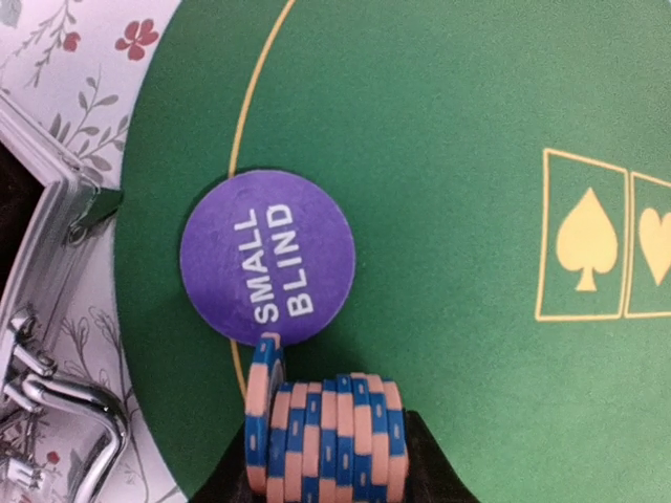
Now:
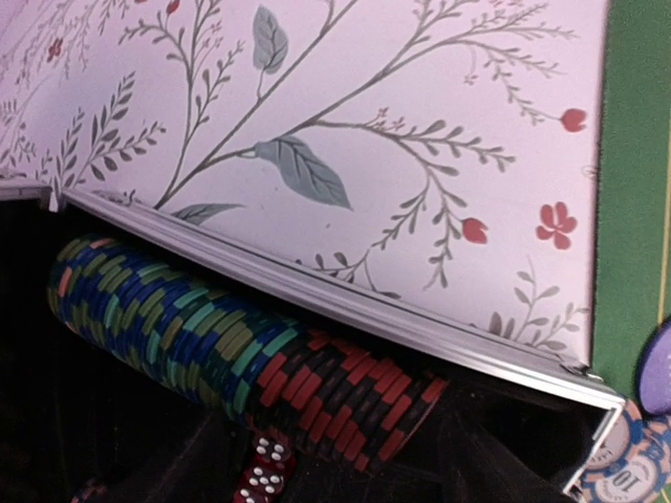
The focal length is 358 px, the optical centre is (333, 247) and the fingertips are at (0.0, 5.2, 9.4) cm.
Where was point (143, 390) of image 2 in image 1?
out of view
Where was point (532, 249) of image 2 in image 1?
[106, 58]
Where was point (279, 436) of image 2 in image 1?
out of view
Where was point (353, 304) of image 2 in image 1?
out of view
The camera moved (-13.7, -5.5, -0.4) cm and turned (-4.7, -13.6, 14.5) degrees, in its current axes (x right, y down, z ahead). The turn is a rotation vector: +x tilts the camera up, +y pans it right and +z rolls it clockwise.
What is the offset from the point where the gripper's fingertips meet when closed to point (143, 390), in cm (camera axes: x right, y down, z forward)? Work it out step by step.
Match in image 1: out of view, so can't triangulate
Depth by eye ≈ 13.1 cm
Right of the camera ≈ -8.2 cm
Down from the camera ≈ 6.2 cm
From the fingertips = (right, down, depth) - fingertips = (-8.2, 6.2, 13.1) - (0.0, 5.2, 9.4) = (-8.2, 1.0, 3.7) cm
Between the fingers? no
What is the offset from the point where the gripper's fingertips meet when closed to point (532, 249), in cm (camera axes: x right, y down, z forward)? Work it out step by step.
Match in image 1: (106, 58)
Lens distortion: too large to triangulate
Depth by eye ≈ 11.1 cm
Right of the camera ≈ 6.9 cm
Down from the camera ≈ 0.1 cm
From the fingertips = (right, down, depth) - fingertips = (6.9, 0.1, 11.1) - (0.0, 5.2, 9.4) = (6.9, -5.1, 1.7) cm
Between the fingers? no
